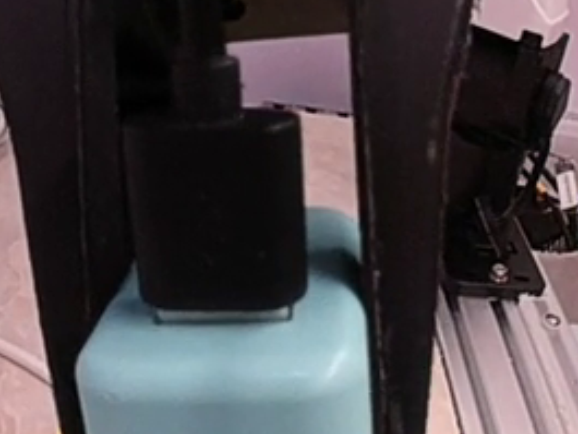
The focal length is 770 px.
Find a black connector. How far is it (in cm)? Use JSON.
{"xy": [212, 186], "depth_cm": 6.3}
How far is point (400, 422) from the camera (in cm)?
7.2
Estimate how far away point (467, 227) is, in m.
0.49
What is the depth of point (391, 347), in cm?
7.1
